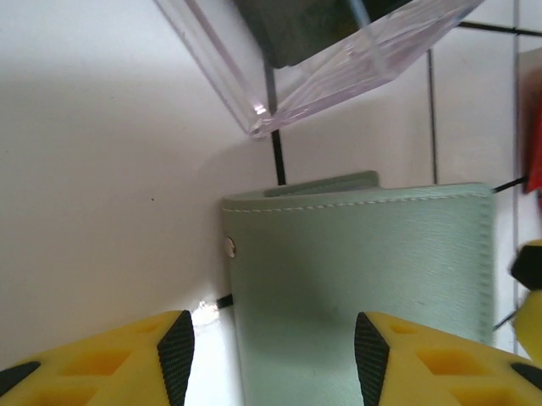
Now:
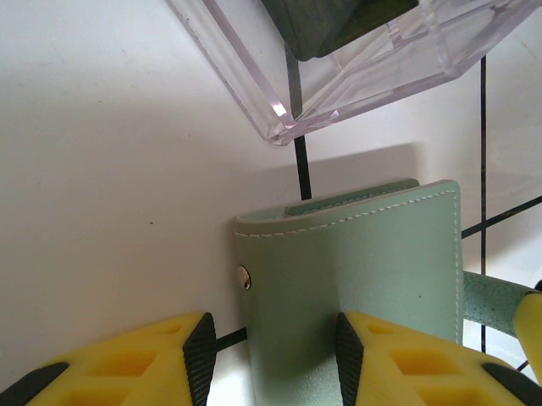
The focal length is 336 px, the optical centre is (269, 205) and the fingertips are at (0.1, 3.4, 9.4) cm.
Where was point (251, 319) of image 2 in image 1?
[236, 287]
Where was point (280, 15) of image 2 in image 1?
[259, 32]
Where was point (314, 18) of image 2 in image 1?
[288, 35]
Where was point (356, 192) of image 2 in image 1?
[326, 180]
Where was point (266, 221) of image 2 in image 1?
[250, 199]
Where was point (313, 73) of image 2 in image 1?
[286, 79]
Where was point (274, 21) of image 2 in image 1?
[255, 36]
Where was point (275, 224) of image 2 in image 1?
[259, 202]
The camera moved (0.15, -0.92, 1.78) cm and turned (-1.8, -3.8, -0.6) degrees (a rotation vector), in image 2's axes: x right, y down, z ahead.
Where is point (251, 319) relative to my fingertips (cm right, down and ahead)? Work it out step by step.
In image 1: (236, 287)
Lens distortion: small
Corrected for the turn = (236, 287) rotated by (1.8, 3.8, 0.6) degrees = (258, 275)
Disparity in y = 275 - 319 = -44 px
Pixels from centre = 275 - 205 = 70 px
Depth = (focal length * move down - pixels from centre * move ahead) / disparity = (336 * (-0.92) - 70 * 1.78) / (-44) = (-309.12 - 124.6) / (-44) = -433.72 / (-44) = 9.9 cm
Right of the camera = (x - centre x) * depth / focal length = (251 - 269) * 9.9 / 336 = -0.5 cm
Down from the camera = (y - centre y) * depth / focal length = (319 - 205) * 9.9 / 336 = 3.4 cm
Offset = (right, down, depth) - fingertips = (-0.5, 3.4, 9.9) - (0.1, 3.4, 9.4) = (-0.6, 0.0, 0.5) cm
Between the fingers? yes
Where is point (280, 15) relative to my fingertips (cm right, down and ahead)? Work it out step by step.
In image 1: (259, 32)
Lens distortion: small
Corrected for the turn = (259, 32) rotated by (1.8, 3.8, 0.6) degrees = (283, 18)
Disparity in x = 283 - 280 = 3 px, too small to triangulate
Depth: about 8.4 cm
Right of the camera = (x - centre x) * depth / focal length = (280 - 269) * 8.4 / 336 = 0.3 cm
Down from the camera = (y - centre y) * depth / focal length = (15 - 205) * 8.4 / 336 = -4.8 cm
Offset = (right, down, depth) - fingertips = (0.3, -4.8, 8.4) - (0.1, 3.4, 9.4) = (0.2, -8.2, -1.0) cm
Between the fingers? no
